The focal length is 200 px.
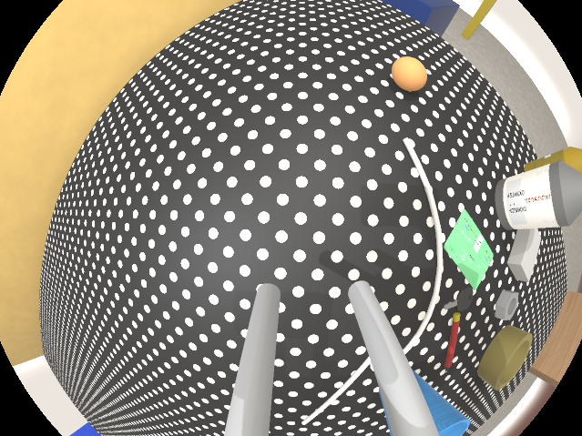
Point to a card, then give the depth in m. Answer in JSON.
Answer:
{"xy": [469, 249], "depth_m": 0.152}

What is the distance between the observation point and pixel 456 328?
0.138 metres

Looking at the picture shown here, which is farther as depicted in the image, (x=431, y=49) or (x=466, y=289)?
(x=431, y=49)

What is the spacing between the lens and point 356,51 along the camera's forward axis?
180mm

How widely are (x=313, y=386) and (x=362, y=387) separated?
55 mm

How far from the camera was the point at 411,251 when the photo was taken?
0.159 m

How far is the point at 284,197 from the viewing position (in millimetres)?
171

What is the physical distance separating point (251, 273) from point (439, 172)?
0.215 metres

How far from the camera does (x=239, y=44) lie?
0.633 ft

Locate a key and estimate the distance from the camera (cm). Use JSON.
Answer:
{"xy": [462, 299], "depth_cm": 14.6}

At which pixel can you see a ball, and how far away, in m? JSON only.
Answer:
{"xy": [409, 74], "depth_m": 0.139}

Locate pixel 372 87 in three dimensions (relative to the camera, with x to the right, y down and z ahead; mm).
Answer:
(91, -147, 174)

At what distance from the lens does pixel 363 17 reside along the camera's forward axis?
18.7 centimetres

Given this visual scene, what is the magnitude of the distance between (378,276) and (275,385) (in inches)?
6.28

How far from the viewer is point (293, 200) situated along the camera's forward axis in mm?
170

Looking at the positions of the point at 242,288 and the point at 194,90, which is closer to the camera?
the point at 242,288

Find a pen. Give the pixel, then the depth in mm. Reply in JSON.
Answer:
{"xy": [453, 340], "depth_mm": 138}

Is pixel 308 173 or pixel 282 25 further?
pixel 282 25

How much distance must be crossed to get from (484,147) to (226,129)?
32.6 centimetres

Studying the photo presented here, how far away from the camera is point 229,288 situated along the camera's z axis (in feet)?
0.552

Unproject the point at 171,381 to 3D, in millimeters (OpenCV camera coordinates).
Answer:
(-161, 221, 163)
